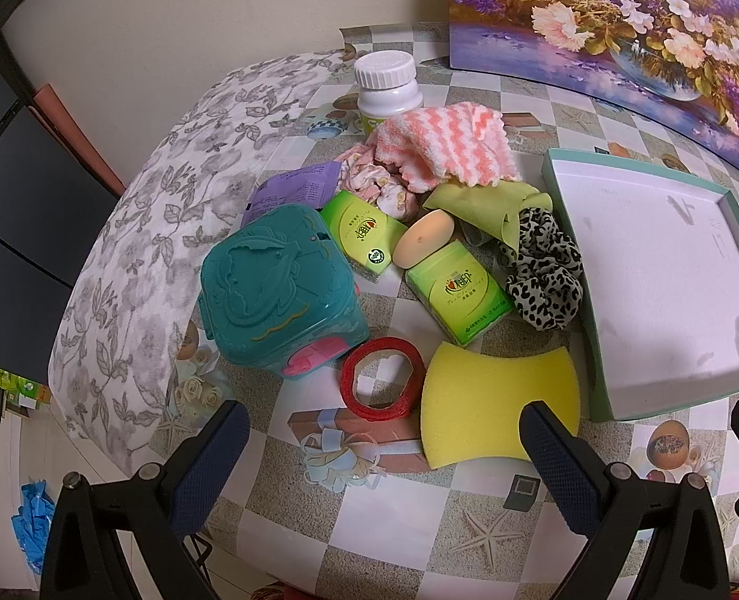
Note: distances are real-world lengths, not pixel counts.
The distance separating the spot at (303, 43) and the spot at (389, 244) is roughly 53.0 centimetres.
Measured from the camera, the spot at (303, 43) is 45.6 centimetres away.
The additional distance from the camera to the spot at (389, 244), beyond the spot at (562, 435), is 14.9 centimetres.
From where the picture was taken, the spot at (398, 210) is about 24.6 centimetres away.
The camera sees the spot at (392, 319) at a depth of 22.9 centimetres.
From the look of it, the spot at (603, 170) is 23.3 centimetres from the camera.
From the viewpoint of this photo, the spot at (137, 428) is 23.1 centimetres away.
